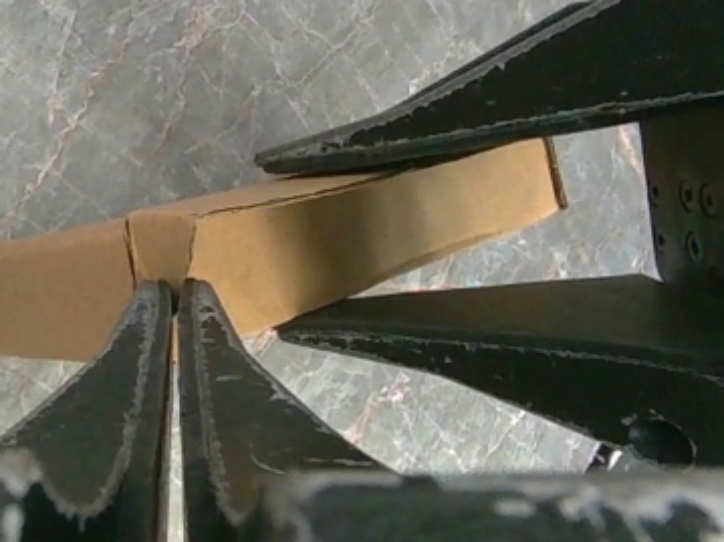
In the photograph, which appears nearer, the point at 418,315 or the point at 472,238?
the point at 418,315

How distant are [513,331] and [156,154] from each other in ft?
0.451

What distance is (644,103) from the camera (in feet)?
0.420

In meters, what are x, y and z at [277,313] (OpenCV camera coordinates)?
(-0.017, 0.008, 0.170)

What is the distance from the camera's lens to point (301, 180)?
0.184 m

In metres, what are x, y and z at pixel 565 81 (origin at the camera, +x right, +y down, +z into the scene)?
(0.029, -0.028, 0.135)

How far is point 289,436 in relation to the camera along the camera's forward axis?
3.35 inches

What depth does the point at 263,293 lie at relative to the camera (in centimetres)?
16.5

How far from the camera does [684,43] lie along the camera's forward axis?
0.122 m

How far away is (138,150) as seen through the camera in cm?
24.7

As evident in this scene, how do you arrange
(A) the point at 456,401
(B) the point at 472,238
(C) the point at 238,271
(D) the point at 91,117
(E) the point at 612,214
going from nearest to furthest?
(C) the point at 238,271 < (B) the point at 472,238 < (D) the point at 91,117 < (A) the point at 456,401 < (E) the point at 612,214

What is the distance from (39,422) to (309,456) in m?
0.028

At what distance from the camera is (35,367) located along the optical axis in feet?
0.716

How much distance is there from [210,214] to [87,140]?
10.2 cm

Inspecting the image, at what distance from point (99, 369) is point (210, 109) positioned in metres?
0.179

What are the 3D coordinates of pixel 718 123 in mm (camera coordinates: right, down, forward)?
(59, -26, 161)

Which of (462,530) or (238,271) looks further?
(238,271)

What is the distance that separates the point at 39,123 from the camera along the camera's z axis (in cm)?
22.6

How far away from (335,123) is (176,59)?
2.58 inches

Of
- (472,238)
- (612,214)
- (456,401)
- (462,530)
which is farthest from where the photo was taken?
(612,214)

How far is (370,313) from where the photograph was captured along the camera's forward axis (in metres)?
0.172

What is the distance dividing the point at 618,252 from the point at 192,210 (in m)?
0.288
